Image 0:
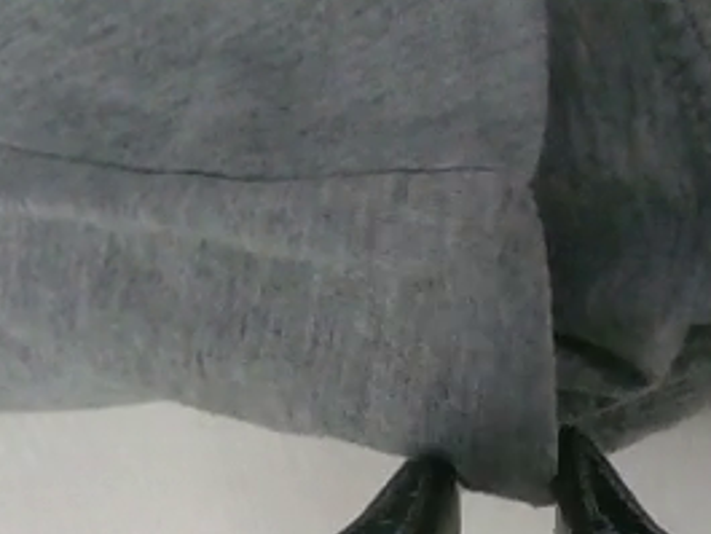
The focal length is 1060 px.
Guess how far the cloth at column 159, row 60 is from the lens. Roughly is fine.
About 14 cm
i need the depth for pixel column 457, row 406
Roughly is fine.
About 13 cm
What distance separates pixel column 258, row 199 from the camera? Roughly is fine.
About 14 cm
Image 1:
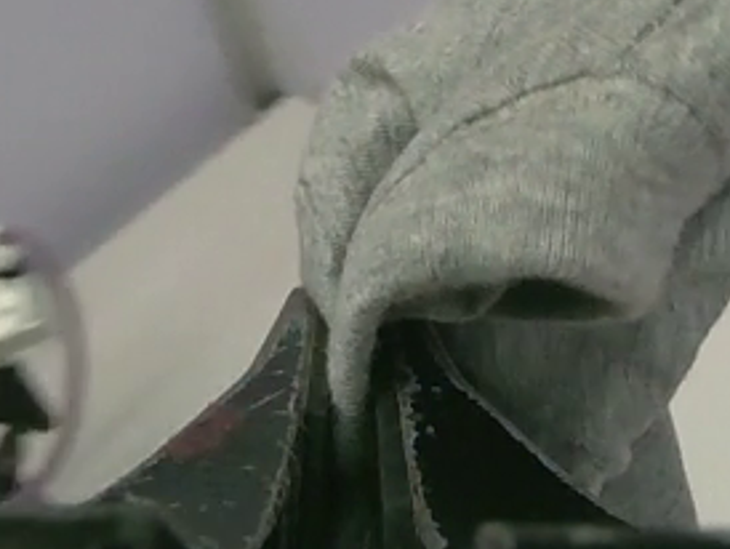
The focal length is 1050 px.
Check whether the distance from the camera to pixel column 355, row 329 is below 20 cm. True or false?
True
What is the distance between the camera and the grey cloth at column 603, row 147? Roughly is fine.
About 11 cm
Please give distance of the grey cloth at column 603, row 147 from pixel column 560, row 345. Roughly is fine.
About 4 cm
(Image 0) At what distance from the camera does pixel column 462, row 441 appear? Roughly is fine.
About 13 cm
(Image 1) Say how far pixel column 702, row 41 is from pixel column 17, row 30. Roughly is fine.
About 90 cm
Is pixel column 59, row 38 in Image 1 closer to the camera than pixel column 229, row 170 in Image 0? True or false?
False
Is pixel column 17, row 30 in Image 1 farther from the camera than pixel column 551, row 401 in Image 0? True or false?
True
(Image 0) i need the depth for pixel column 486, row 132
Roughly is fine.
About 13 cm
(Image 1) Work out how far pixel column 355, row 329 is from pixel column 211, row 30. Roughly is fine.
About 102 cm
